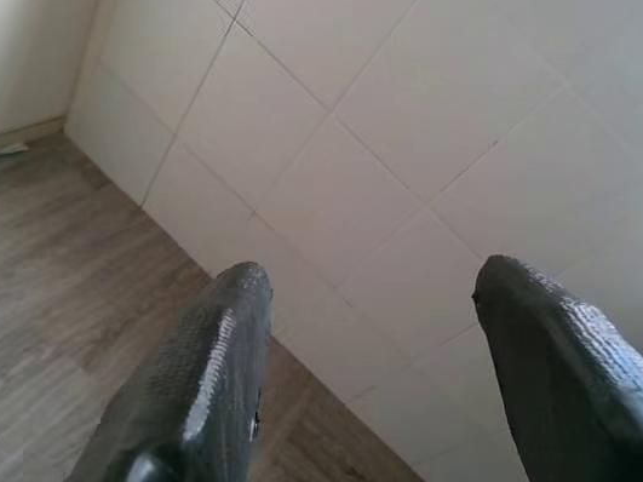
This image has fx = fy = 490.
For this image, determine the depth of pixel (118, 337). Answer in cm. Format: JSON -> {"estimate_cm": 81.9}
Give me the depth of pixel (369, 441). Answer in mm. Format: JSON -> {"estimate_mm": 960}
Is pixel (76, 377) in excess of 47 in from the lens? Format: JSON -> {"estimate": false}
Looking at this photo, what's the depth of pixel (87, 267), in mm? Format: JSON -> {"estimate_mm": 861}
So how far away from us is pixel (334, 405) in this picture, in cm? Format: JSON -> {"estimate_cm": 96.3}
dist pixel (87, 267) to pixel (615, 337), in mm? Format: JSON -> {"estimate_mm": 916}
